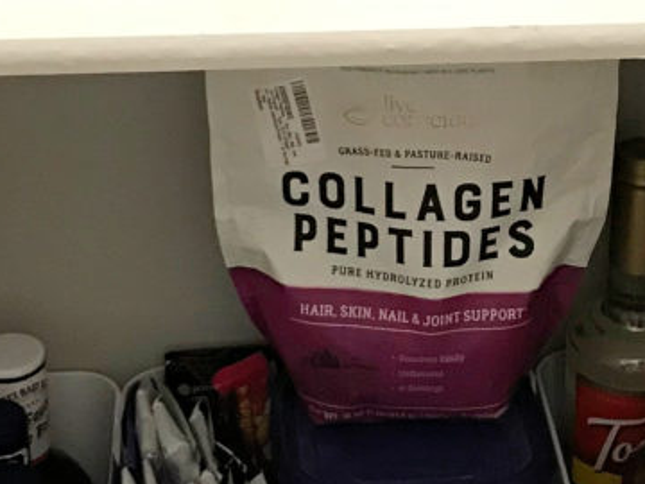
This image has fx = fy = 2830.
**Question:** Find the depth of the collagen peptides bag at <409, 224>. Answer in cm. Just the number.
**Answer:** 135.2

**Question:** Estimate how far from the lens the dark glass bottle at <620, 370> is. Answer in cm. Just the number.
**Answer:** 139.4

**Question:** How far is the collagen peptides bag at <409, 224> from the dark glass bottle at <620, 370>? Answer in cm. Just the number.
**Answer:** 13.0

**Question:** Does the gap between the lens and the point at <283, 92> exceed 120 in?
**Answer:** no

